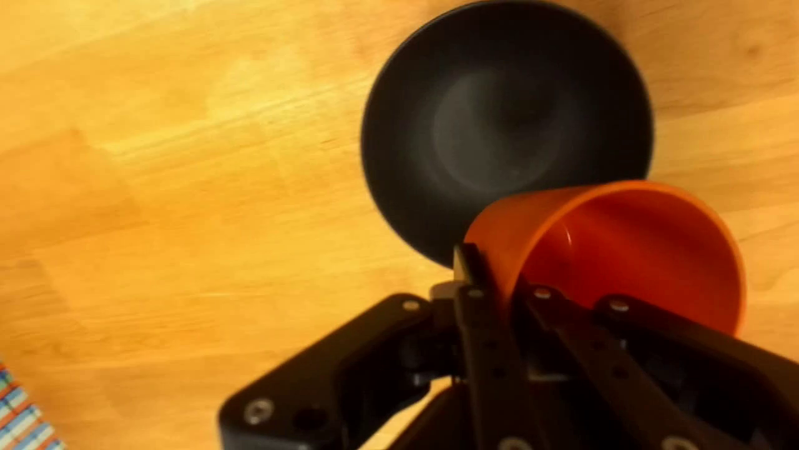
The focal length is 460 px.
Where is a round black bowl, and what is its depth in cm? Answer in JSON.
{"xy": [509, 113], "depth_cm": 33.1}
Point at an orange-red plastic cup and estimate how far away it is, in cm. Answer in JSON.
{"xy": [622, 236], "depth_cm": 19.3}
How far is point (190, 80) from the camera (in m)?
0.366
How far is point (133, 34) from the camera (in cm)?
35.7
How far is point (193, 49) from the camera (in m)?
0.354
